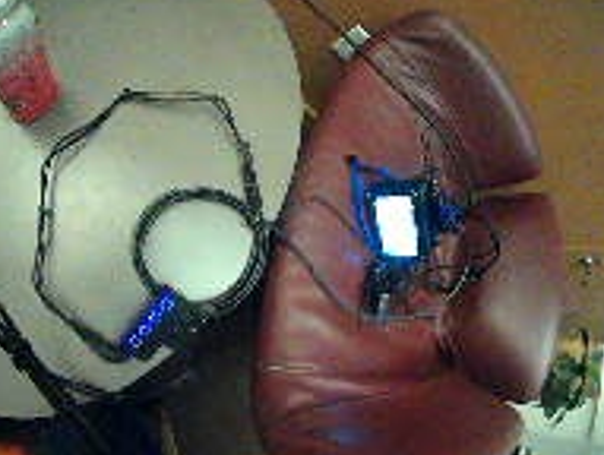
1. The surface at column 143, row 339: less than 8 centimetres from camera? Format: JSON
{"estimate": false}
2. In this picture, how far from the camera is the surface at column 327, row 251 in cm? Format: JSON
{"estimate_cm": 35.4}
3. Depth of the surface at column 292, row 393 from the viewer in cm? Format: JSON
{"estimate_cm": 24.0}
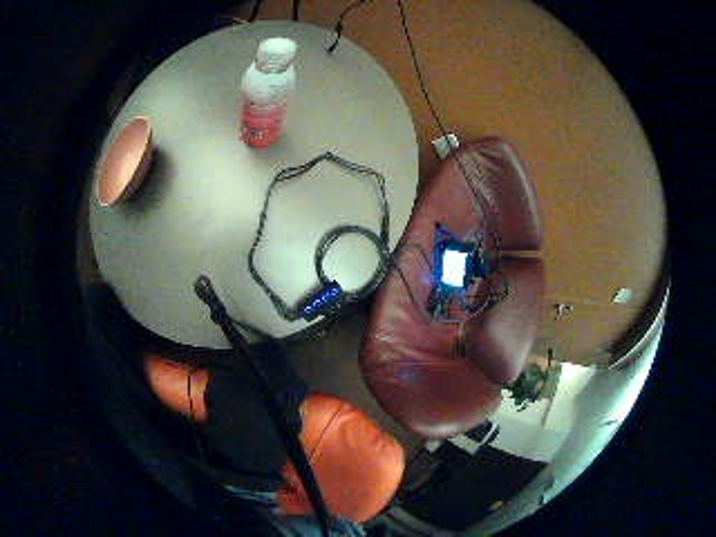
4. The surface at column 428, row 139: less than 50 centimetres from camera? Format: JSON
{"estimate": false}
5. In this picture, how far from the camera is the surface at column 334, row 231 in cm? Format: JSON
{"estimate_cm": 31.9}
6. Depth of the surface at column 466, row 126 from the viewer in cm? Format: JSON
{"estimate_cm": 47.9}
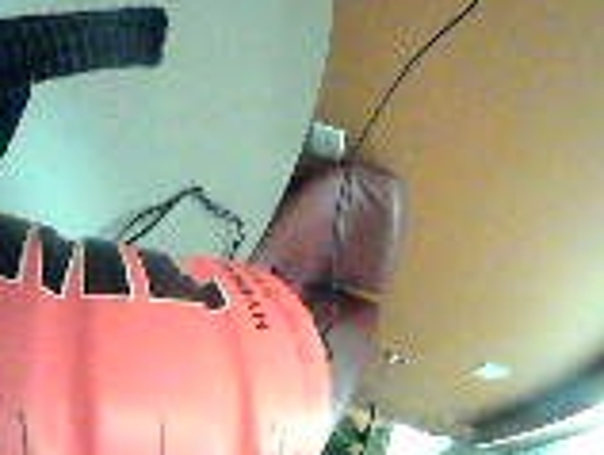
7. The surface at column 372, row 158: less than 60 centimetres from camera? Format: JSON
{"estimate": false}
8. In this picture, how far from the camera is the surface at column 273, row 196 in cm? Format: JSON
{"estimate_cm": 58.5}
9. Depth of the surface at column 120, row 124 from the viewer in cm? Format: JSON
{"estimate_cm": 22.3}
